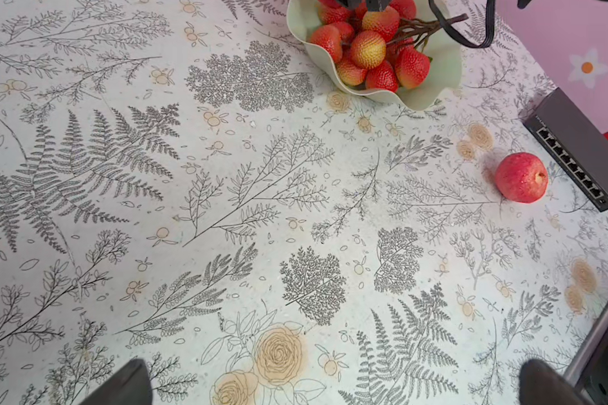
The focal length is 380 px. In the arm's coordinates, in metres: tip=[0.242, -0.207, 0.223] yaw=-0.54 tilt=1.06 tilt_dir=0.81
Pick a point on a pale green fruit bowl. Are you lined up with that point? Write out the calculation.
Pale green fruit bowl: at (304, 21)
Spot straight below the gripper: (225, 401)
Gap right in the picture ~ 0.024 m
Gap up in the picture ~ 0.310 m
Picture right, in the arm's axes = (cos(yaw), sin(yaw)) = (cos(-0.54), sin(-0.54)) = (0.858, -0.514)
Picture up, in the arm's axes = (-sin(yaw), cos(yaw)) = (0.514, 0.858)
Move = gap right * picture right + gap up * picture up = 0.024 * (0.858, -0.514) + 0.310 * (0.514, 0.858) = (0.180, 0.254) m
Target = tip + move = (0.242, -0.207) + (0.180, 0.254) = (0.422, 0.047) m
Length of the move = sqrt(0.180**2 + 0.254**2) = 0.311 m
Lined up (within 0.02 m)? 0.311 >= 0.02, so no
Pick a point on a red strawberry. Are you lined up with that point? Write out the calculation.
Red strawberry: at (412, 70)
Spot straight below the gripper: (225, 401)
Gap right in the picture ~ 0.139 m
Gap up in the picture ~ 0.272 m
Picture right, in the arm's axes = (cos(yaw), sin(yaw)) = (cos(-0.54), sin(-0.54)) = (0.858, -0.514)
Picture up, in the arm's axes = (-sin(yaw), cos(yaw)) = (0.514, 0.858)
Move = gap right * picture right + gap up * picture up = 0.139 * (0.858, -0.514) + 0.272 * (0.514, 0.858) = (0.259, 0.162) m
Target = tip + move = (0.242, -0.207) + (0.259, 0.162) = (0.501, -0.045) m
Length of the move = sqrt(0.259**2 + 0.162**2) = 0.305 m
Lined up (within 0.02 m)? 0.305 >= 0.02, so no
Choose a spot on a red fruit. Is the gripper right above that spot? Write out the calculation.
Red fruit: at (521, 176)
Spot straight below the gripper: (225, 401)
Gap right in the picture ~ 0.290 m
Gap up in the picture ~ 0.202 m
Picture right, in the arm's axes = (cos(yaw), sin(yaw)) = (cos(-0.54), sin(-0.54)) = (0.858, -0.514)
Picture up, in the arm's axes = (-sin(yaw), cos(yaw)) = (0.514, 0.858)
Move = gap right * picture right + gap up * picture up = 0.290 * (0.858, -0.514) + 0.202 * (0.514, 0.858) = (0.353, 0.024) m
Target = tip + move = (0.242, -0.207) + (0.353, 0.024) = (0.595, -0.183) m
Length of the move = sqrt(0.353**2 + 0.024**2) = 0.354 m
Lined up (within 0.02 m)? 0.354 >= 0.02, so no
